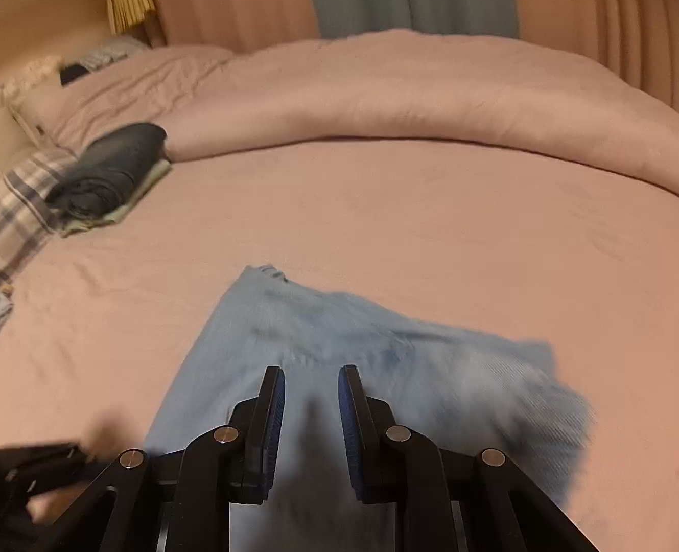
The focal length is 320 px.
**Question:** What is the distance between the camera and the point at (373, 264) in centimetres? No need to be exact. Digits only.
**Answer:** 26

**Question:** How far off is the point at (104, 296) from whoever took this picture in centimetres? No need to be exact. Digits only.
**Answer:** 30

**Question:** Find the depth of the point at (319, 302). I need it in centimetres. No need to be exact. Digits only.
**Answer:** 20

